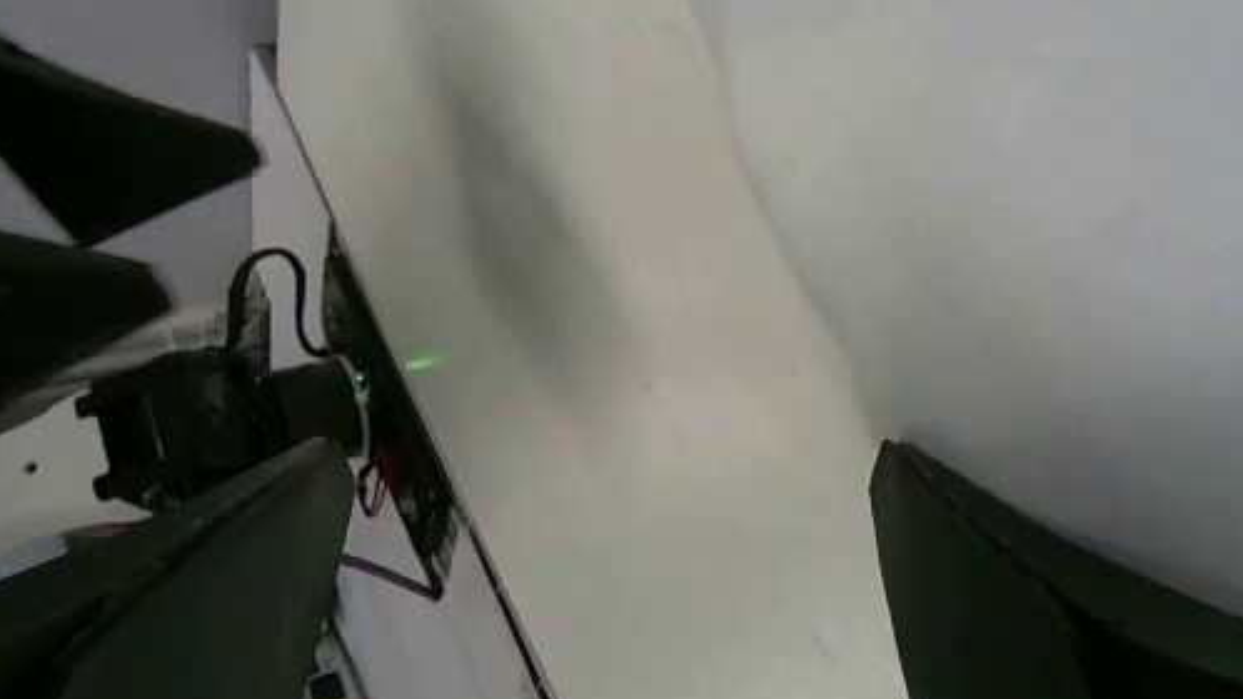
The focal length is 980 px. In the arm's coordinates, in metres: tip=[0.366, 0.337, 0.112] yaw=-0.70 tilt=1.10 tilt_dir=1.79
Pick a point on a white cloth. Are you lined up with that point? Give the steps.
White cloth: at (1077, 18)
Going straight down, the gripper lands at: (1019, 359)
Error right in the picture ≈ 0.006 m
Error up in the picture ≈ 0.066 m
Picture right, in the arm's axes = (cos(yaw), sin(yaw)) = (cos(-0.70), sin(-0.70)) = (0.765, -0.644)
Picture up, in the arm's axes = (-sin(yaw), cos(yaw)) = (0.644, 0.765)
Move = error right × picture right + error up × picture up = 0.006 × (0.765, -0.644) + 0.066 × (0.644, 0.765) = (0.047, 0.047) m
Goal = tip + move = (0.366, 0.337) + (0.047, 0.047) = (0.413, 0.384) m
Distance to move = √(0.047² + 0.047²) = 0.066 m
Lined up (within 0.02 m)? 0.066 ≥ 0.02, so no
